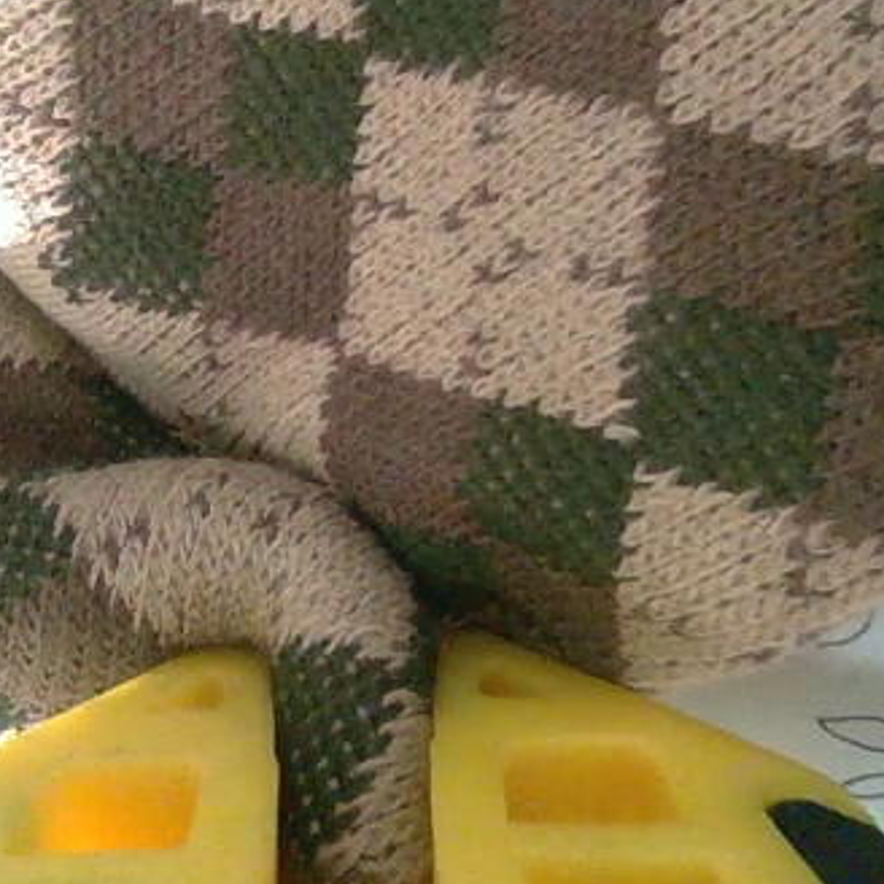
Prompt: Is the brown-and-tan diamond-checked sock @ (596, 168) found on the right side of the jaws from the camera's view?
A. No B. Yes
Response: B

